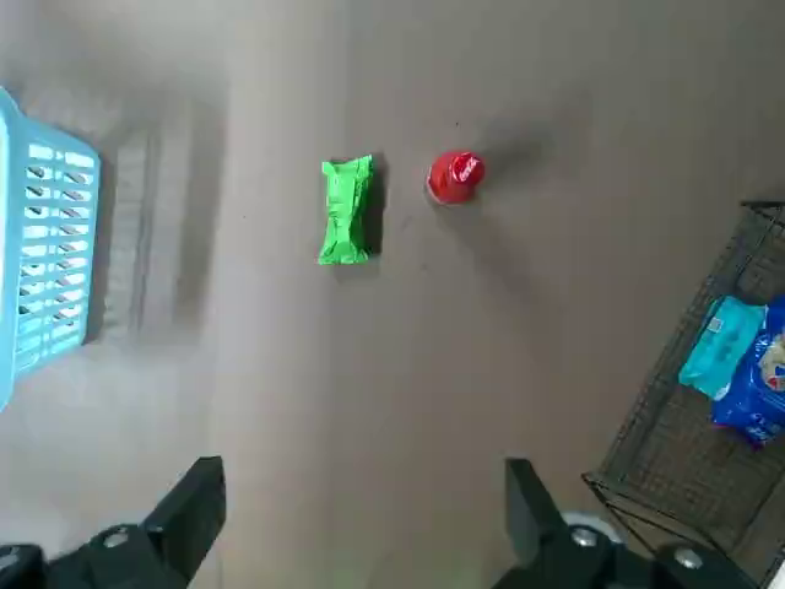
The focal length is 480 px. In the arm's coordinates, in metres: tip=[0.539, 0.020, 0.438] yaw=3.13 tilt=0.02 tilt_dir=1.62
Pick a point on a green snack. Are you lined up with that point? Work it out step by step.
Green snack: pixel (350, 177)
Where the gripper would land: (388, 293)
Error right in the picture ≈ -0.043 m
Error up in the picture ≈ 0.138 m
Picture right, in the arm's axes = (cos(yaw), sin(yaw)) = (cos(3.13), sin(3.13)) = (-1.000, 0.012)
Picture up, in the arm's axes = (-sin(yaw), cos(yaw)) = (-0.012, -1.000)
Move = error right × picture right + error up × picture up = -0.043 × (-1.000, 0.012) + 0.138 × (-0.012, -1.000) = (0.041, -0.139) m
Target = tip + move = (0.539, 0.020) + (0.041, -0.139) = (0.580, -0.119) m
Distance to move = √(0.041² + (-0.139)²) = 0.145 m
Lined up (within 0.02 m)? 0.145 ≥ 0.02, so no
